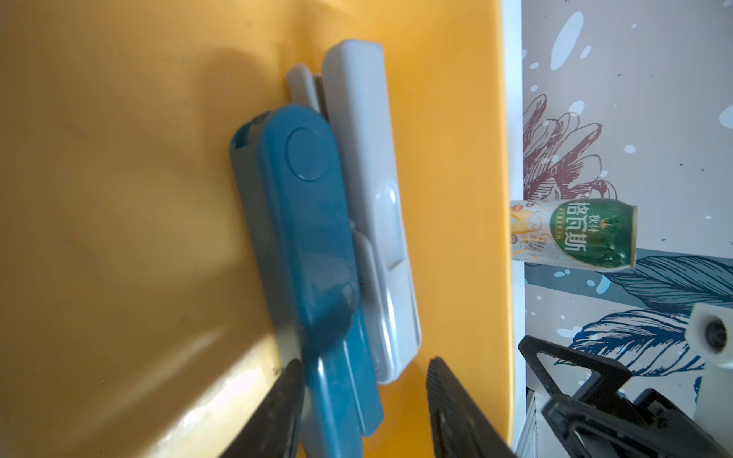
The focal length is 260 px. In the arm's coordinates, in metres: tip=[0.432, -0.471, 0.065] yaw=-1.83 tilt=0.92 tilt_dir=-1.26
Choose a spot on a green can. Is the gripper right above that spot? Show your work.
Green can: at (575, 234)
Where the gripper would land: (343, 357)
Gap right in the picture ≈ 0.237 m
Gap up in the picture ≈ 0.038 m
Picture right, in the arm's axes = (cos(yaw), sin(yaw)) = (cos(-1.83), sin(-1.83)) = (-0.256, -0.967)
Picture up, in the arm's axes = (-sin(yaw), cos(yaw)) = (0.967, -0.256)
Move = gap right * picture right + gap up * picture up = 0.237 * (-0.256, -0.967) + 0.038 * (0.967, -0.256) = (-0.024, -0.239) m
Target = tip + move = (0.432, -0.471) + (-0.024, -0.239) = (0.408, -0.710) m
Length of the move = sqrt((-0.024)^2 + (-0.239)^2) = 0.240 m
Lined up (within 0.02 m)? 0.240 >= 0.02, so no
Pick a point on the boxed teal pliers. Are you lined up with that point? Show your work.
Boxed teal pliers: at (302, 237)
Where the gripper would land: (343, 357)
Gap right in the picture ≈ -0.020 m
Gap up in the picture ≈ 0.047 m
Picture right, in the arm's axes = (cos(yaw), sin(yaw)) = (cos(-1.83), sin(-1.83)) = (-0.256, -0.967)
Picture up, in the arm's axes = (-sin(yaw), cos(yaw)) = (0.967, -0.256)
Move = gap right * picture right + gap up * picture up = -0.020 * (-0.256, -0.967) + 0.047 * (0.967, -0.256) = (0.051, 0.007) m
Target = tip + move = (0.432, -0.471) + (0.051, 0.007) = (0.483, -0.464) m
Length of the move = sqrt(0.051^2 + 0.007^2) = 0.051 m
Lined up (within 0.02 m)? 0.051 >= 0.02, so no
